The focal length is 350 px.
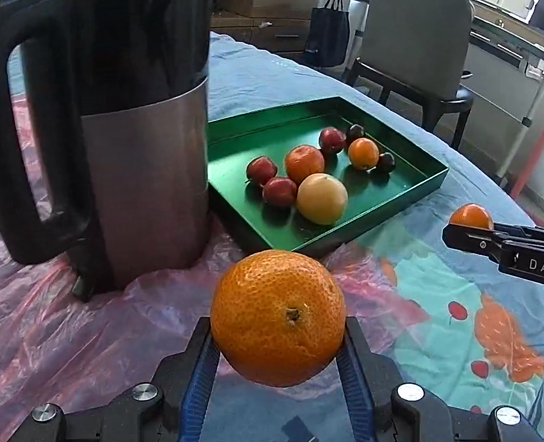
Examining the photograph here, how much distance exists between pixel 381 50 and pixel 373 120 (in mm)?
825

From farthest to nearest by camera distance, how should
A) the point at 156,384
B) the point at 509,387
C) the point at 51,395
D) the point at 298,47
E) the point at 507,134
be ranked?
the point at 298,47, the point at 507,134, the point at 509,387, the point at 51,395, the point at 156,384

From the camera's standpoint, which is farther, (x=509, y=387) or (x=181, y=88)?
(x=509, y=387)

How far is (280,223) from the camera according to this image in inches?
13.27

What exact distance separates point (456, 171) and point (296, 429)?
0.427m

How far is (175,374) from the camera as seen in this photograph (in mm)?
83

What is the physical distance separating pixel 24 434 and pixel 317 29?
185.9cm

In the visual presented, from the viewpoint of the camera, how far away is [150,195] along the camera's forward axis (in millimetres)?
222

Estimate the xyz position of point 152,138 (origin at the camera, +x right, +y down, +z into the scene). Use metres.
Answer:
(-0.072, -0.051, 0.195)

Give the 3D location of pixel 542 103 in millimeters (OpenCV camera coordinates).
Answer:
(1264, -575, 1180)

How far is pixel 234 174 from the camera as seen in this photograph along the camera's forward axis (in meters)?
0.385

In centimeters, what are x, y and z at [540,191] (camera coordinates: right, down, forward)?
(176.0, -21.8, 174.9)

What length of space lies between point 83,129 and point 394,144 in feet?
1.373

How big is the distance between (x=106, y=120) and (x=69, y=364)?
6.46 inches

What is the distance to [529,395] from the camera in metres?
0.218

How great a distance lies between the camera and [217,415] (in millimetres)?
191

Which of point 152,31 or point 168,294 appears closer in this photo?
point 152,31

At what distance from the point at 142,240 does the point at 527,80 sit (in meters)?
1.671

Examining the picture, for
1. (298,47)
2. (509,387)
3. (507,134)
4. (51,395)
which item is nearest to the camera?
(51,395)

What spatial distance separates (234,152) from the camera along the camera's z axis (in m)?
0.417

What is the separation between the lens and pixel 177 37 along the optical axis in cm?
16.7

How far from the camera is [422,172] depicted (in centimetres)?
44.9

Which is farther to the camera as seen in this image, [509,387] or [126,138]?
[509,387]
